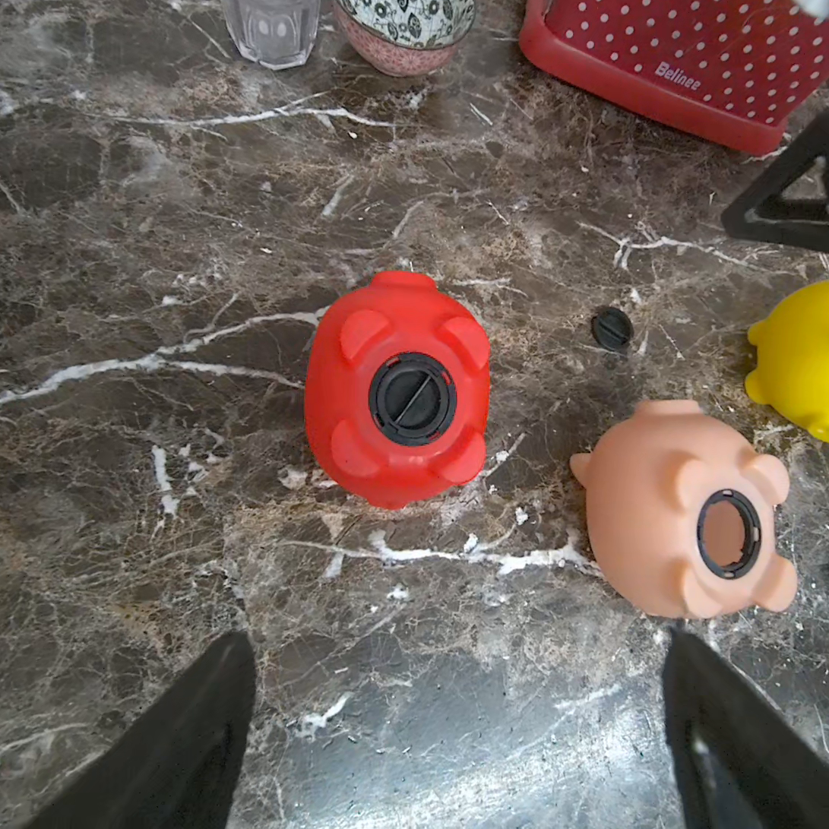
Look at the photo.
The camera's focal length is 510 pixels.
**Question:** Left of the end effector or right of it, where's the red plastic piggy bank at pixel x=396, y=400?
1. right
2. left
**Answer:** 2. left

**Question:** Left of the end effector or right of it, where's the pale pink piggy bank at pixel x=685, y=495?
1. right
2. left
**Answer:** 1. right

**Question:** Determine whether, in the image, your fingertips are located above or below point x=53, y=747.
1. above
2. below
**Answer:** 1. above

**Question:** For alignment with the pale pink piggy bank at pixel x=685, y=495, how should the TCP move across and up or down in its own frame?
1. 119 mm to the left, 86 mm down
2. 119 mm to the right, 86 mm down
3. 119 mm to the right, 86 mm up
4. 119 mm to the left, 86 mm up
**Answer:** 2. 119 mm to the right, 86 mm down

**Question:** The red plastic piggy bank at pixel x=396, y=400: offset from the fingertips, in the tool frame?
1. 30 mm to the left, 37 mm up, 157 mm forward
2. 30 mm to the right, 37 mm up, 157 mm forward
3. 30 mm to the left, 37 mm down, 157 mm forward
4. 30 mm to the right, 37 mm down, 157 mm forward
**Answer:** 3. 30 mm to the left, 37 mm down, 157 mm forward

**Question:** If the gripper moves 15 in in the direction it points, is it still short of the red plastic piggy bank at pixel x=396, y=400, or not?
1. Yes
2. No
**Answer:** 2. No

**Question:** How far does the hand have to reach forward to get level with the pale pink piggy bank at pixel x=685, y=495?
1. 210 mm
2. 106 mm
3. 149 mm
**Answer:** 3. 149 mm

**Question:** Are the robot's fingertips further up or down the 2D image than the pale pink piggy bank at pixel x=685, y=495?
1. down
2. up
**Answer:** 1. down

